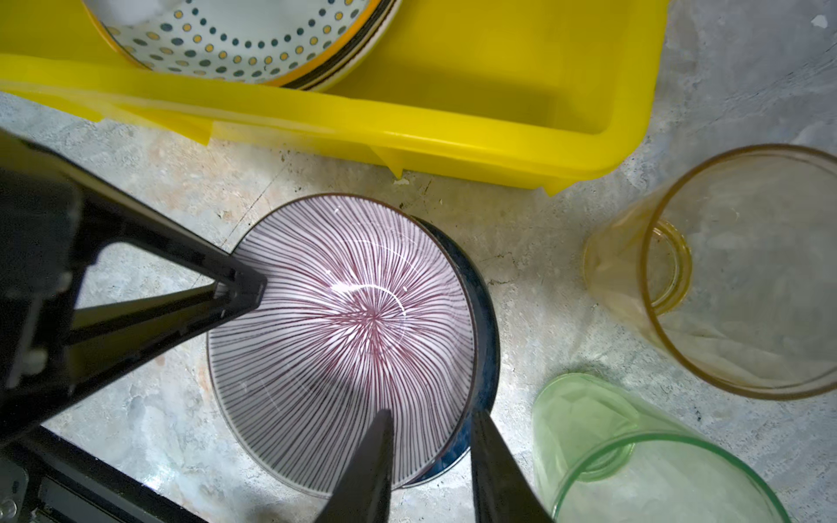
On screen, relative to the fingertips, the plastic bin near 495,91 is higher.
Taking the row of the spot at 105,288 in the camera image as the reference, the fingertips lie below it.
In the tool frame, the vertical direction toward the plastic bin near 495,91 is up.
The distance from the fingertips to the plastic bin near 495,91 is 19.2 cm.
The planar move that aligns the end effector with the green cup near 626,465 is 12.7 cm right and 11.0 cm down.
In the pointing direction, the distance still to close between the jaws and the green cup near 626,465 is 5.0 cm.
